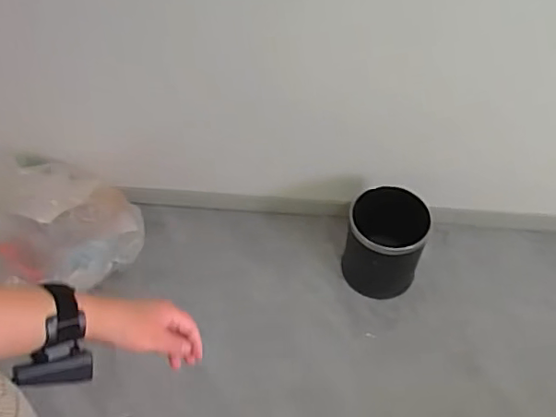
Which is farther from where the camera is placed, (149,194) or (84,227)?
(149,194)

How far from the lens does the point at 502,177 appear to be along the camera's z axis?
5.618 feet

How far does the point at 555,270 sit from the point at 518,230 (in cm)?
17.0

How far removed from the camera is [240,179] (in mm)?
1771

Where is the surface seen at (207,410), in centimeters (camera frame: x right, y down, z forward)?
(-18.4, 52.4, 142.0)

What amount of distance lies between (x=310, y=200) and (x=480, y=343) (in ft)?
2.210

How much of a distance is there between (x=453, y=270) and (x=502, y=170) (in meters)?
0.352

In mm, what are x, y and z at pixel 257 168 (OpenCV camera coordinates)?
(-65, -129, 1746)

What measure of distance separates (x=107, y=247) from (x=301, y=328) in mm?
607

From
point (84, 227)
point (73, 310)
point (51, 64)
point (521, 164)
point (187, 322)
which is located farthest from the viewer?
point (521, 164)

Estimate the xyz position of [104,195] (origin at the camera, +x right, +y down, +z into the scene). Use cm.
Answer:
(-53.3, -4.1, 168.8)

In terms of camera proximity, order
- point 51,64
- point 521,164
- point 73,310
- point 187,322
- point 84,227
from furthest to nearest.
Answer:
point 521,164 → point 84,227 → point 51,64 → point 187,322 → point 73,310

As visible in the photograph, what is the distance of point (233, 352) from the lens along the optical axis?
60.92 inches

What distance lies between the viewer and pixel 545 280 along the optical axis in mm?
1669

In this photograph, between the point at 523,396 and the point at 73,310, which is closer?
the point at 73,310

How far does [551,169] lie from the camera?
166.7 centimetres

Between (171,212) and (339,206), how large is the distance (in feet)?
1.817

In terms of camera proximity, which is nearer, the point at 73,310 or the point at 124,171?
the point at 73,310

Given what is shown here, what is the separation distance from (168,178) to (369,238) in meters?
0.682

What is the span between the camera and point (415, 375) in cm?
147.5

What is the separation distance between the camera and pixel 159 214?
1812 mm

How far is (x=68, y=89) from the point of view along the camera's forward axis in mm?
1413

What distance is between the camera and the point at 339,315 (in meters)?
1.612
